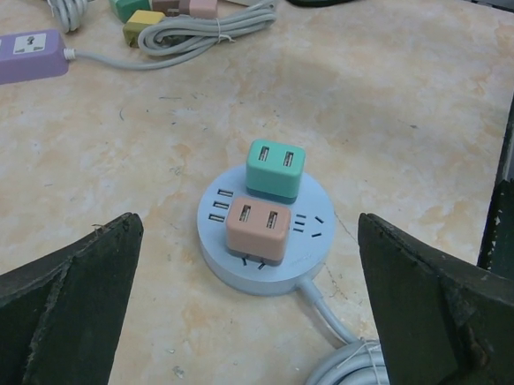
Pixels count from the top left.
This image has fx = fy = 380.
Quick one: is the yellow plug near (x=144, y=18) right or left of the gripper in the frame? Answer: left
Would the green plug near (x=128, y=0) remain out of reach after the fingertips travel 10 in straight toward it? Answer: yep
Moving 10 in along the pointing direction, do the gripper's fingertips undershoot the yellow plug near (x=144, y=18)? Answer: yep
